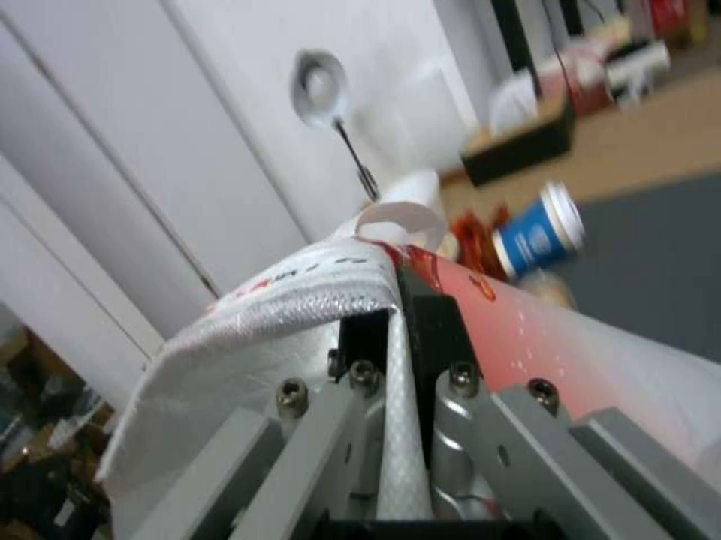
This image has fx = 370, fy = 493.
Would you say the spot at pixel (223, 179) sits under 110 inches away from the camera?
yes

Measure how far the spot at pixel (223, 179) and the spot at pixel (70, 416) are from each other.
59.7 inches

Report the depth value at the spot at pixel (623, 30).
43.2 inches

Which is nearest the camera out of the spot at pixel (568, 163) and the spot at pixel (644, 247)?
the spot at pixel (644, 247)

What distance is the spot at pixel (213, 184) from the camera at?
55.4 inches

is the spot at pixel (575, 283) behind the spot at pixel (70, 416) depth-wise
no

